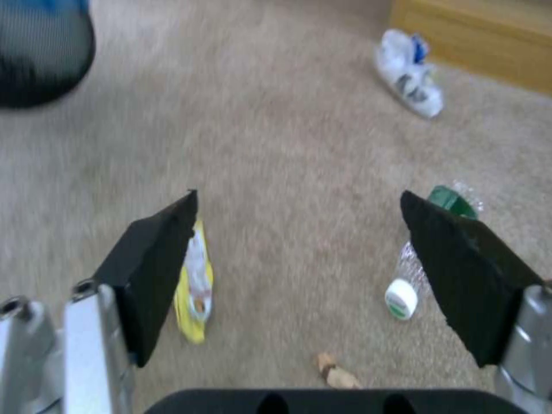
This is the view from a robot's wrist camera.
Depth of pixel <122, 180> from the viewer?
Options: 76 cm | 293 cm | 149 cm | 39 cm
39 cm
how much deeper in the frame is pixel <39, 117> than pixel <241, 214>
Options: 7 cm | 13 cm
7 cm
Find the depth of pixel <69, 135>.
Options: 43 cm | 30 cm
43 cm
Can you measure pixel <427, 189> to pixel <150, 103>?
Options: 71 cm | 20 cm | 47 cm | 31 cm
47 cm
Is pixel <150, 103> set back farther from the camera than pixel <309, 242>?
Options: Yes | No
Yes
